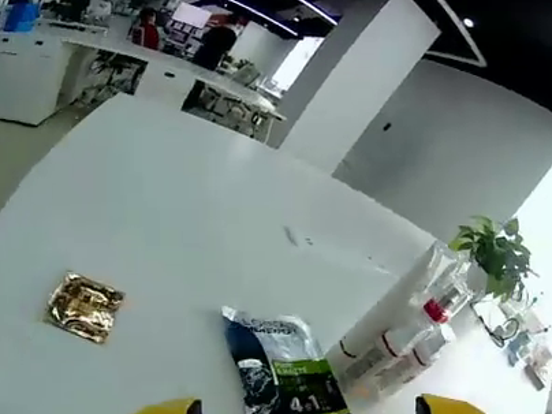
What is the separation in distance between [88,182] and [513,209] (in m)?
2.830

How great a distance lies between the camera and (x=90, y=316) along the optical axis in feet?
0.661

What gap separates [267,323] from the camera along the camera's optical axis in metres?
0.304

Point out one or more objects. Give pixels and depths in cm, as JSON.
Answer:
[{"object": "dark green-and-blue product sachet", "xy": [286, 381], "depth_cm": 23.8}, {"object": "small gold sachet", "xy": [84, 306], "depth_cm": 20.4}, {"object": "potted plant", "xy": [491, 252], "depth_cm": 86.1}]

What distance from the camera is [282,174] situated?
2.694 feet

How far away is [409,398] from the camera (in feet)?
0.971

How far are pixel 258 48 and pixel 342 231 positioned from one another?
6.002 m

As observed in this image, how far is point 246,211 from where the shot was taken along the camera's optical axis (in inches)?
20.19

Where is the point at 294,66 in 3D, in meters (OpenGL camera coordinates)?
(0.288, 2.803, -5.221)

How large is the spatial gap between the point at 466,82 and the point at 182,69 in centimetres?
296.4

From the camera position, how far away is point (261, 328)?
0.290 m

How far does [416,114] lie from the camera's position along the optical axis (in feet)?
10.136

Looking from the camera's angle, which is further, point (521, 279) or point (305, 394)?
point (521, 279)

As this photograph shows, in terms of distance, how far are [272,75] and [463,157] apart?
4153 mm

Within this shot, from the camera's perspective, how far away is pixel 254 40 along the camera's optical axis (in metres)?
5.523

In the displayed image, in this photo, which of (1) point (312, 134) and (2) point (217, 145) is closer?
(2) point (217, 145)

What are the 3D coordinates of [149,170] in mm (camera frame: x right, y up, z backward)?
(-217, 71, -465)

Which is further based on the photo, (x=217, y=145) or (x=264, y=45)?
(x=264, y=45)
